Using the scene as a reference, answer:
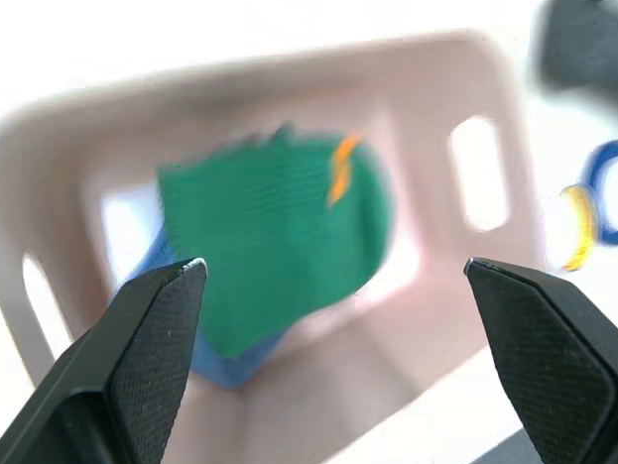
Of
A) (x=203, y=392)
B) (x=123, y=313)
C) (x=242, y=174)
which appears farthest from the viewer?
(x=203, y=392)

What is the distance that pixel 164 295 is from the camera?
2.91 inches

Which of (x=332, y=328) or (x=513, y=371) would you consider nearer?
(x=513, y=371)

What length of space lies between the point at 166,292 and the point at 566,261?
1.364 ft

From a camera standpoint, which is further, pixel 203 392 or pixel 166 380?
pixel 203 392

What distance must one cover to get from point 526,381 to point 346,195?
4.63 inches

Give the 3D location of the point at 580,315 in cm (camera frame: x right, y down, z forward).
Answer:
(4.7, 1.4, 6.6)

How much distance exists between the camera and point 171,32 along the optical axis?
0.656 feet

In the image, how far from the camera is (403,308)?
27.2cm

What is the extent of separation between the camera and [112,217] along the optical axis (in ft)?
0.638

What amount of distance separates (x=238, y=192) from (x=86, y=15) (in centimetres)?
12.0

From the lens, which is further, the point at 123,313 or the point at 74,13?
the point at 74,13

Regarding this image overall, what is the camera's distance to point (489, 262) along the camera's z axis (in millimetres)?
95

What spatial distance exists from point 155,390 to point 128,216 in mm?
149

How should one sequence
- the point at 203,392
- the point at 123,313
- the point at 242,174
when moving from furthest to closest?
the point at 203,392 > the point at 242,174 > the point at 123,313

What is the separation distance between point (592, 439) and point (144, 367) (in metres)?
0.074

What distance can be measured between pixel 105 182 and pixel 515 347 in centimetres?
18.8

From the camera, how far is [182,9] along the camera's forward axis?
202mm

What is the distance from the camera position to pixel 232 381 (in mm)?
211

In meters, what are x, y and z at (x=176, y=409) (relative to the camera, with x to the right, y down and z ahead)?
(-0.028, 0.037, 0.081)

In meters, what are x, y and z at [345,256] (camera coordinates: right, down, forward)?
(0.018, 0.012, 0.187)

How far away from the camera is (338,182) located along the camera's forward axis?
180 millimetres

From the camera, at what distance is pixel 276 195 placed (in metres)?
0.167
